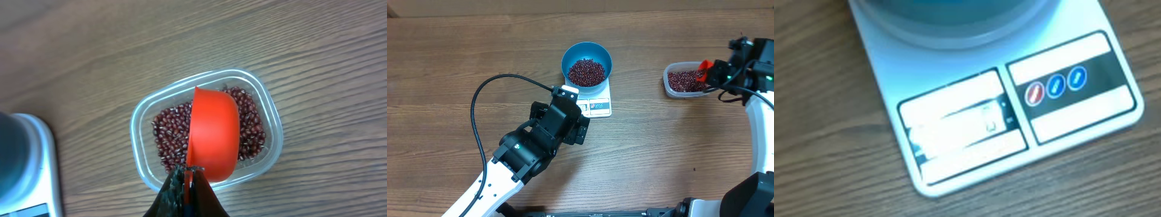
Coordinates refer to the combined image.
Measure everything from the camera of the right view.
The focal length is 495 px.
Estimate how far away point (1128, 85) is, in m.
0.31
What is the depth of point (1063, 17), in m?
0.32
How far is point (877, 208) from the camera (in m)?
0.31
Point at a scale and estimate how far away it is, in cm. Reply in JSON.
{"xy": [1006, 114], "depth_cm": 30.7}
